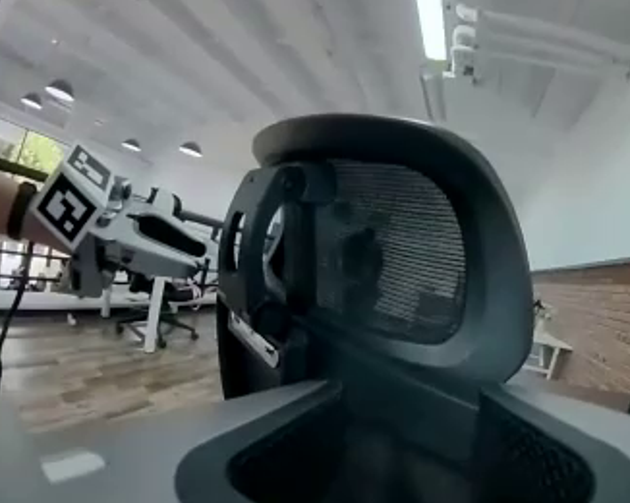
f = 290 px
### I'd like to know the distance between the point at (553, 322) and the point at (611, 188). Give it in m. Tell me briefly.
1.45 m or so.

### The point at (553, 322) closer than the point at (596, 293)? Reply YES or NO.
NO

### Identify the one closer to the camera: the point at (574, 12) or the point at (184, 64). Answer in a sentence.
I'd say the point at (574, 12).

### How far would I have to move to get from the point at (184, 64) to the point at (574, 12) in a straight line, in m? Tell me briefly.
Roughly 4.91 m.

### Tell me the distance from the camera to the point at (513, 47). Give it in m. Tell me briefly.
Approximately 1.41 m.

